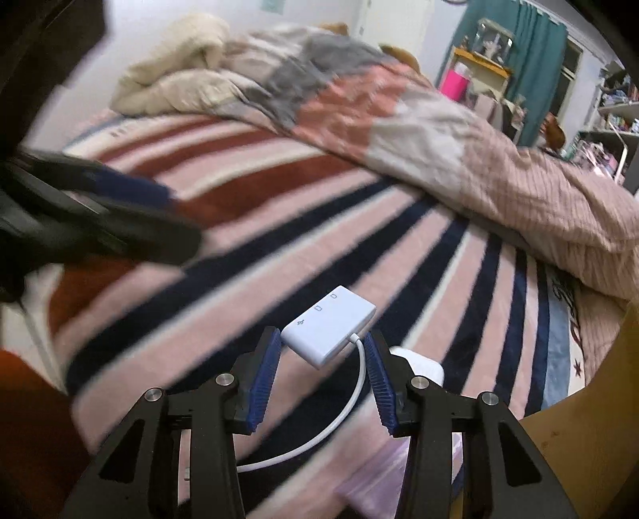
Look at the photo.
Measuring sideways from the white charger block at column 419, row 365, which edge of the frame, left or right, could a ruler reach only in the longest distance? left
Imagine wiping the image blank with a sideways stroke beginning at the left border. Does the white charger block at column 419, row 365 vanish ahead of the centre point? no
